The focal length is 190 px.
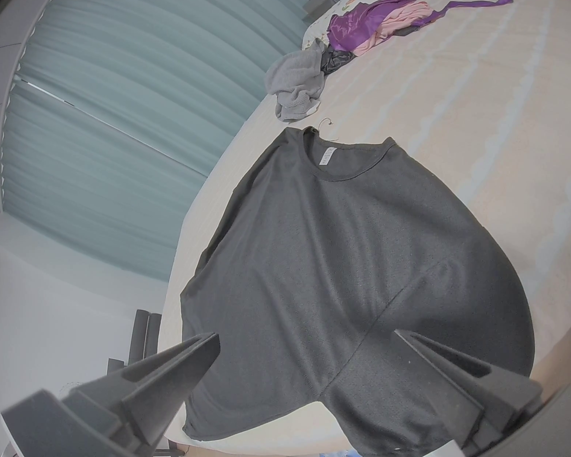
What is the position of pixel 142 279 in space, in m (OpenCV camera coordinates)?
(-1.912, 0.648, 2.146)

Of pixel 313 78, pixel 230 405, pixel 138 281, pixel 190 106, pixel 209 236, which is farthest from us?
pixel 138 281

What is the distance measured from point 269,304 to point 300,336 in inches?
2.67

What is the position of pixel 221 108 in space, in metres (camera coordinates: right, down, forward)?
(-0.513, -0.947, 1.345)

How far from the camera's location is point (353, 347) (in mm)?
126

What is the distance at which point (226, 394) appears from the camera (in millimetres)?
220

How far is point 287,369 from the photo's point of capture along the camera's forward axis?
16.5 cm

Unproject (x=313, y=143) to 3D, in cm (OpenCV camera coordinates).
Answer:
(4.5, -14.3, 30.3)

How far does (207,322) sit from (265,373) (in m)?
0.221

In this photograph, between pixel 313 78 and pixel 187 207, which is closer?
pixel 313 78

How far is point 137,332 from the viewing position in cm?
159.3

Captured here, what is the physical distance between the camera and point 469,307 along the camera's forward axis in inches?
3.10

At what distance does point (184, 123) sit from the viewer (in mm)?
1333

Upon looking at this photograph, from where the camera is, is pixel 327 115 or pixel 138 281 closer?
pixel 327 115

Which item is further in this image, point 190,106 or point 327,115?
point 190,106

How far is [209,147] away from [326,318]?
5.581ft

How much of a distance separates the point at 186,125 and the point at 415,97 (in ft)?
5.417

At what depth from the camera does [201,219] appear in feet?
2.659

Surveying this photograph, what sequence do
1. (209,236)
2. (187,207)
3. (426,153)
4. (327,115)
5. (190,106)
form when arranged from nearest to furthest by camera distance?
(426,153), (327,115), (209,236), (190,106), (187,207)

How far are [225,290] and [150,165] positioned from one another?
5.537ft

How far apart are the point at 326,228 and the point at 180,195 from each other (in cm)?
185.6

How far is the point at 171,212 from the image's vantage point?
178.7 cm

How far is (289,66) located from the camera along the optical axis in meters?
0.399
